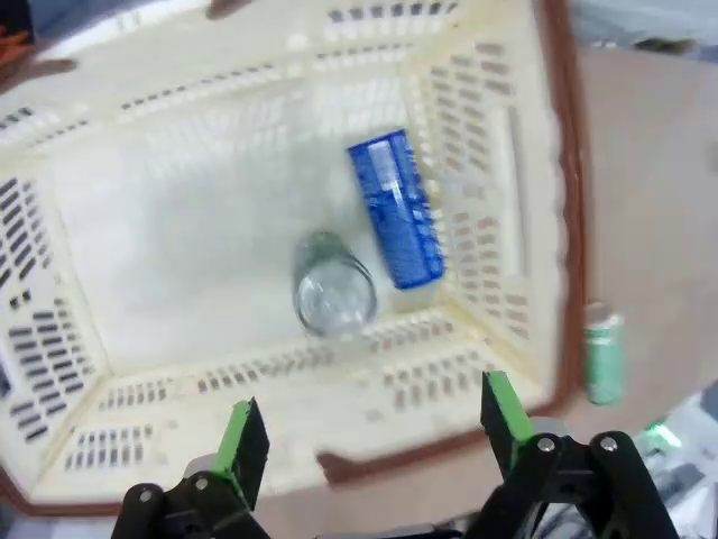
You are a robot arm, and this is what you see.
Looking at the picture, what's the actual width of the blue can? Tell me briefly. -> Roughly 49 millimetres.
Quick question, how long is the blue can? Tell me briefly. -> Somewhere around 128 millimetres.
